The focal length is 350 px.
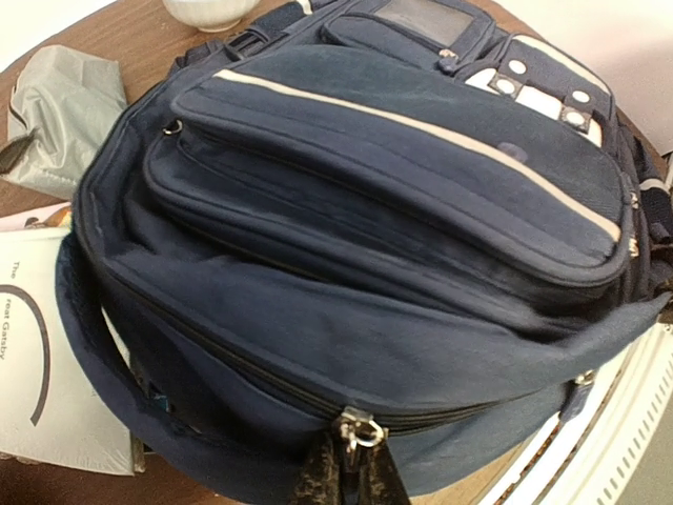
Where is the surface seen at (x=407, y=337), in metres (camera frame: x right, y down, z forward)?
(0.017, 0.020, 0.096)

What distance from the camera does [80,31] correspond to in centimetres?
31.4

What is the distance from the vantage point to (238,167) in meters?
0.130

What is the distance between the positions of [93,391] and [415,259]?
7.18 inches

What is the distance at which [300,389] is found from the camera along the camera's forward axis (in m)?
0.089

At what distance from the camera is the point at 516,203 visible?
0.371 feet

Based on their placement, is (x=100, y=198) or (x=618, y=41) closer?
(x=100, y=198)

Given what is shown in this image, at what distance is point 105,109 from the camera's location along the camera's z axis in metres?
0.200

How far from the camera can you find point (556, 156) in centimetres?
14.0

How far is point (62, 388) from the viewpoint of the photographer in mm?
150

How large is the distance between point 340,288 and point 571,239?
0.084 meters

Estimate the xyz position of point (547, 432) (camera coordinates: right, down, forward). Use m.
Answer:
(0.158, 0.132, 0.224)

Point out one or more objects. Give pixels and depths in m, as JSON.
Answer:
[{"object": "white book", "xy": [47, 363], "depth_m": 0.153}]

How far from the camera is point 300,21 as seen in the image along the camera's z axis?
0.793 ft

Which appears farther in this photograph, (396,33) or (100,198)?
(396,33)

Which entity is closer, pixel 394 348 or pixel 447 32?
pixel 394 348

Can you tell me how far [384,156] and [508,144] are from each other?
0.062 metres

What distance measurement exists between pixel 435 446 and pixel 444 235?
2.68 inches
